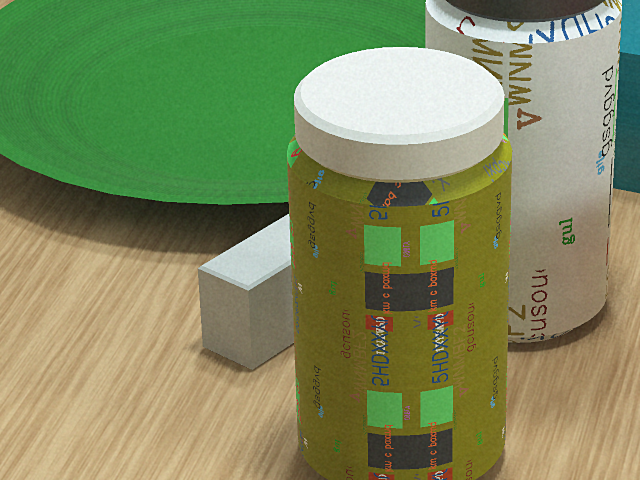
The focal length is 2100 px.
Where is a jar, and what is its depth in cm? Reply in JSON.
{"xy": [400, 265], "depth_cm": 59.2}
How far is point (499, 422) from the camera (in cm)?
64.2
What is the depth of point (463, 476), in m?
0.64
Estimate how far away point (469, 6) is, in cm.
65.6
